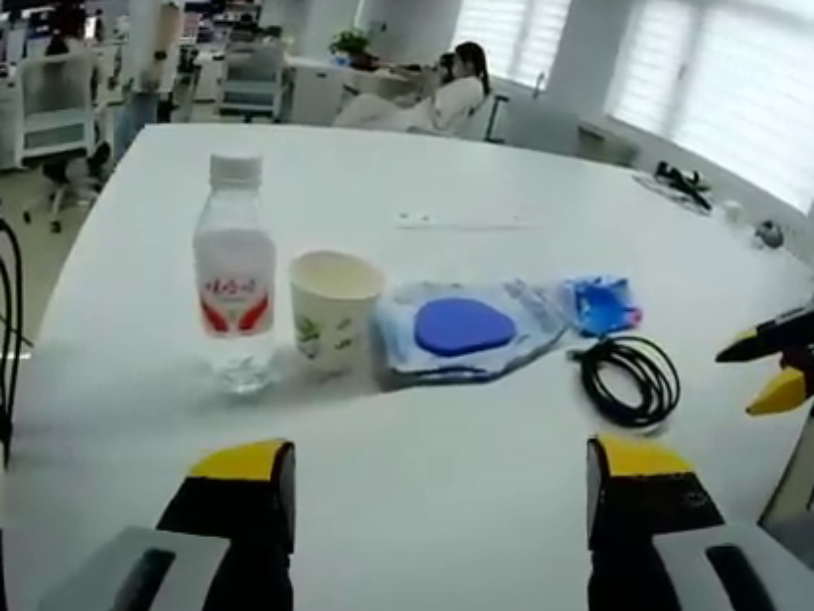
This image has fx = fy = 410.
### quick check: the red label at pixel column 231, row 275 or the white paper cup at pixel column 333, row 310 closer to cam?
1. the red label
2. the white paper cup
1. the red label

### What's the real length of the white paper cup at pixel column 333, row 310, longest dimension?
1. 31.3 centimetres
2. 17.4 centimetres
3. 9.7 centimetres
3. 9.7 centimetres

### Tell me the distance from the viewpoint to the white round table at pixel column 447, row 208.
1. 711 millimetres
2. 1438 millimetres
1. 711 millimetres

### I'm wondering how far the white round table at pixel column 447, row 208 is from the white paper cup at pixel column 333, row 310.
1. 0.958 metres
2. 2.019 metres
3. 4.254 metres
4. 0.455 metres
4. 0.455 metres

